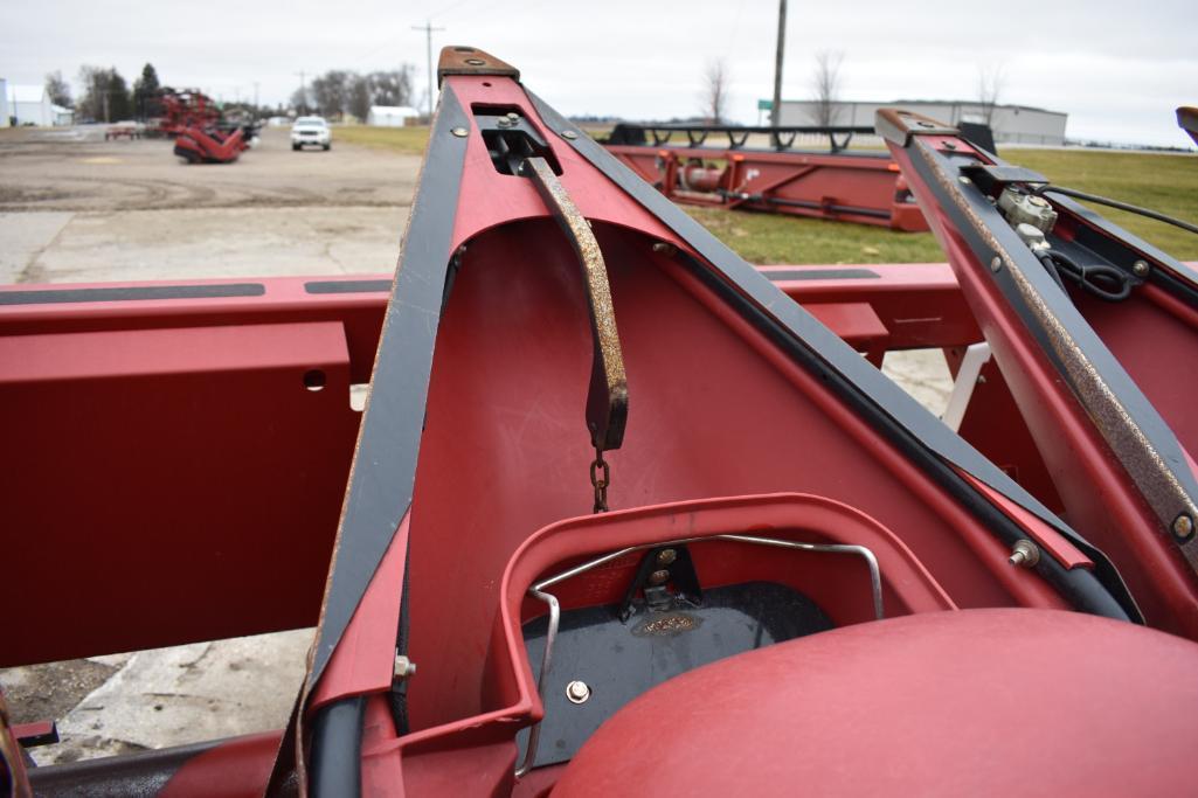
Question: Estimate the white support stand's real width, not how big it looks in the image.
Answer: To grasp the white support stand, the gripper must open about 0.05 metres.

